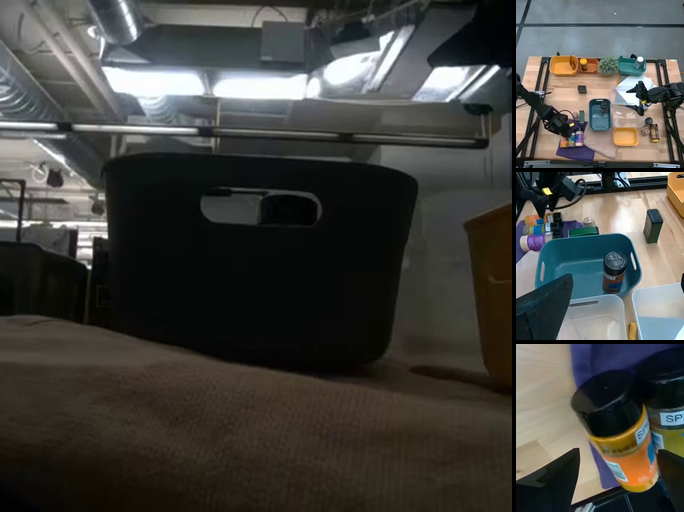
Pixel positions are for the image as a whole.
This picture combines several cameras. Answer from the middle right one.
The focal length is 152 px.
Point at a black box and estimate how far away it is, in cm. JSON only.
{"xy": [654, 218], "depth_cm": 40.5}
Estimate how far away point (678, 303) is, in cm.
33.5
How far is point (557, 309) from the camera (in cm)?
8.4
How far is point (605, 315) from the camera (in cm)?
32.5
